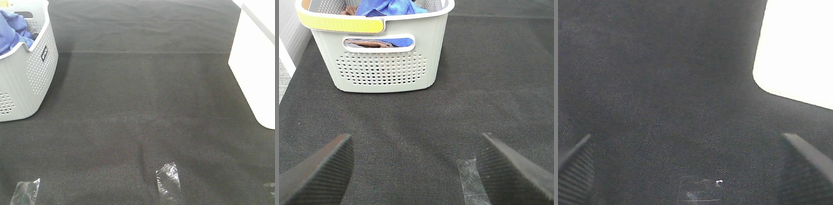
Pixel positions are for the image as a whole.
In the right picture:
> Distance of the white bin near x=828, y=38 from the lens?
337 millimetres
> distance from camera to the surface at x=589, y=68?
448 millimetres
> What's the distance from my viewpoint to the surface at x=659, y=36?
496 millimetres
